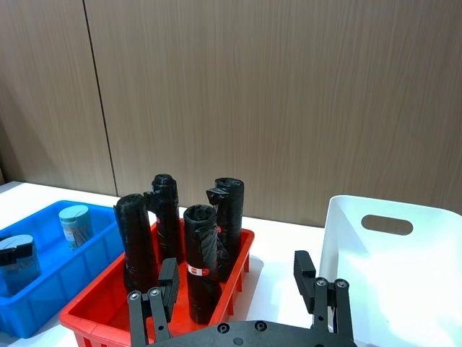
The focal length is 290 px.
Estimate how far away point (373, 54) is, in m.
0.48
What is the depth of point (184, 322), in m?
0.39
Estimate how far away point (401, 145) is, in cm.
51.5
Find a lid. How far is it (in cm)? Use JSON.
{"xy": [71, 213], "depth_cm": 50.8}
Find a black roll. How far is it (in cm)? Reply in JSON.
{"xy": [204, 289], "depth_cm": 36.0}
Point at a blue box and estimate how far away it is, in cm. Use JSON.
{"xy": [68, 269], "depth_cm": 41.2}
